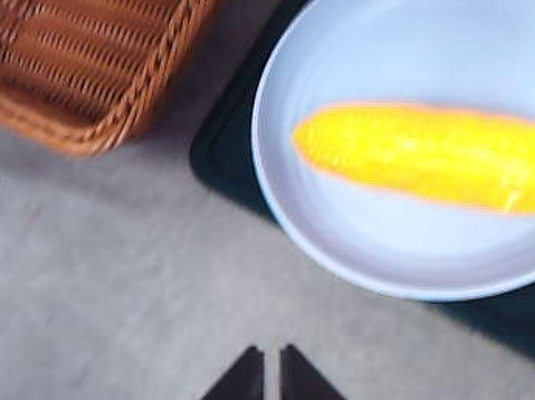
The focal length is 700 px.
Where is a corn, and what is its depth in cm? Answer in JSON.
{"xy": [495, 162], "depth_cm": 31.4}
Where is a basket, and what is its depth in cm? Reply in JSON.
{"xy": [67, 51], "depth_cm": 46.6}
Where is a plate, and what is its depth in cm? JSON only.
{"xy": [489, 22], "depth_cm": 38.5}
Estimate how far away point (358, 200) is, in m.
0.376
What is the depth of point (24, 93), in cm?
45.0
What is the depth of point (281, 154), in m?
0.384
